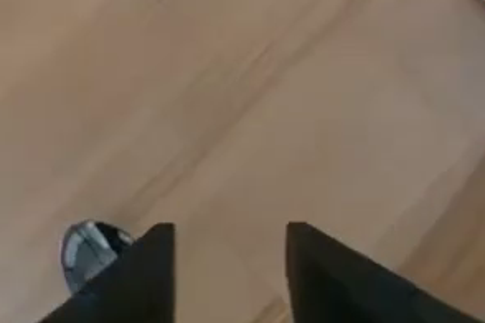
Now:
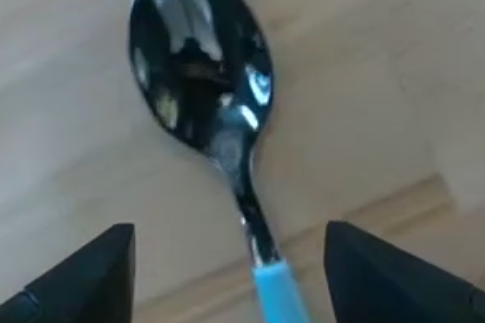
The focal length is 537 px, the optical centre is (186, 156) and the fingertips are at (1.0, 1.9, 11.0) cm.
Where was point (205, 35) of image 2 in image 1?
[108, 256]
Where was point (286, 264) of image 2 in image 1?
out of view
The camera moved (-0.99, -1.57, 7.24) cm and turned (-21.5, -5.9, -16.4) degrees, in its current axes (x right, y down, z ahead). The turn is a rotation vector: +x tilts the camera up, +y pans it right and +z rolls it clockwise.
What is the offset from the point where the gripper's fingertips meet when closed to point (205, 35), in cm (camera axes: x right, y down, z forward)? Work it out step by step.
In image 1: (108, 256)
Lens distortion: small
Without the rotation = (108, 256) rotated by (21.5, 5.9, 16.4) degrees = (167, 36)
Disparity in x = 167 − 205 = -38 px
Pixels from centre = 167 − 186 = -19 px
Depth = (focal length × move right − pixels from centre × move ahead) ÷ disparity = (537 × (-0.99) − (-19) × 7.24) ÷ (-38) = (-531.63 − (-137.56)) ÷ (-38) = -394.07 ÷ (-38) = 10.4 cm
Right of the camera = (x − centre x) × depth ÷ focal length = (205 − 186) × 10.4 ÷ 537 = 0.4 cm
Down from the camera = (y − centre y) × depth ÷ focal length = (35 − 156) × 10.4 ÷ 537 = -2.3 cm
Offset = (right, down, depth) − fingertips = (0.4, -2.3, 10.4) − (1.0, 1.9, 11.0) = (-0.6, -4.2, -0.6) cm
Between the fingers? no
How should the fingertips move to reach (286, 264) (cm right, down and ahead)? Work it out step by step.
In image 1: out of view, so can't triangulate
Estimated depth ≈ 12.5 cm
Right of the camera = (x − centre x) × depth ÷ focal length = (286 − 186) × 12.5 ÷ 537 = 2.3 cm
Down from the camera = (y − centre y) × depth ÷ focal length = (264 − 156) × 12.5 ÷ 537 = 2.5 cm
Offset = (right, down, depth) − fingertips = (2.3, 2.5, 12.5) − (1.0, 1.9, 11.0) = (1.3, 0.6, 1.5) cm
Between the fingers? maybe
